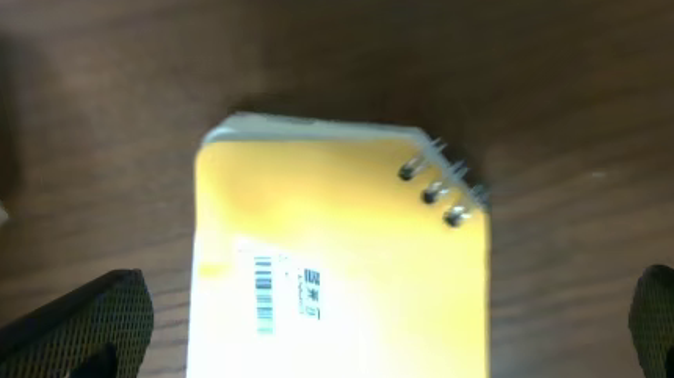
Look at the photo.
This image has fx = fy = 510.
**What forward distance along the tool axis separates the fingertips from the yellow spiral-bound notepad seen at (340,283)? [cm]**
3.0 cm.

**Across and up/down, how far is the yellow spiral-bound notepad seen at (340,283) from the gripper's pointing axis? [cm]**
Left 1.2 cm, then down 2.2 cm.

